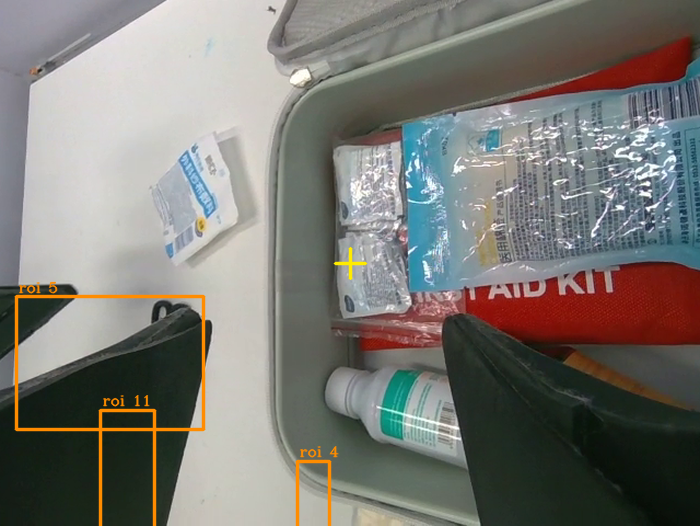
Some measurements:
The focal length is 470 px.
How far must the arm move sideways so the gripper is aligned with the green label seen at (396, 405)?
37 millimetres right

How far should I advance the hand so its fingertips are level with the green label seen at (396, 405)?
About 21 millimetres

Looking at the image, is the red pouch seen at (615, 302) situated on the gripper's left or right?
Right

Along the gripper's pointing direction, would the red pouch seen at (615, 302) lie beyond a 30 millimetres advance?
Yes

